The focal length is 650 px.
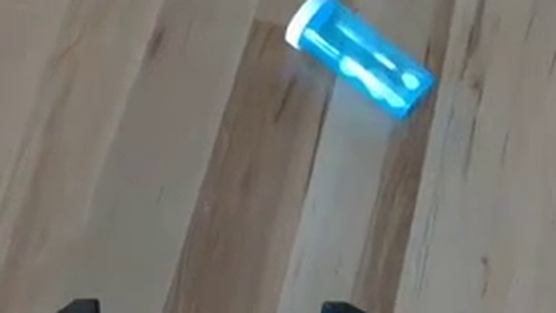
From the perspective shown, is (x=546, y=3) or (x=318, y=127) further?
(x=546, y=3)

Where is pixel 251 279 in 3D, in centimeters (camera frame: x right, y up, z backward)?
(-1.1, -5.1, -26.6)

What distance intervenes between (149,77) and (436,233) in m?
0.14

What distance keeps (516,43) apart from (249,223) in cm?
14.8

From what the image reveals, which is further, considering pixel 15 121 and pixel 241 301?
pixel 15 121

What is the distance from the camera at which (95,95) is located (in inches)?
11.58

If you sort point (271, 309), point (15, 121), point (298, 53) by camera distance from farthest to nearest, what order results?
point (298, 53)
point (15, 121)
point (271, 309)

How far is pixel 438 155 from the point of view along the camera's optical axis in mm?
295

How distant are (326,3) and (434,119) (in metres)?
0.07

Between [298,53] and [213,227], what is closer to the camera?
[213,227]

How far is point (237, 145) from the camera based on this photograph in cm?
28.9

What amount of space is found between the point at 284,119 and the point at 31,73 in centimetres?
12.0

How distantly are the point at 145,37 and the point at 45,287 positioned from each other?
127mm

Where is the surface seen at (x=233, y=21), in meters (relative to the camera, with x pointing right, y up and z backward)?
(-0.022, 0.063, -0.315)

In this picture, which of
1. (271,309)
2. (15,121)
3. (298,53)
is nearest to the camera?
(271,309)

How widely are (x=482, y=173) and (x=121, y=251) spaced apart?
15.6cm

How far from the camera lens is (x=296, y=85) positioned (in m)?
0.30

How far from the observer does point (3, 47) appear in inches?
11.83

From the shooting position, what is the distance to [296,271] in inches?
10.59

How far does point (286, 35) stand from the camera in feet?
1.03

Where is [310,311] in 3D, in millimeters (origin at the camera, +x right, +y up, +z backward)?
(12, -63, -263)

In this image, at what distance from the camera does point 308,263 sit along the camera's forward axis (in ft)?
0.89

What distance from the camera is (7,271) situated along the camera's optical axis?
25.7cm
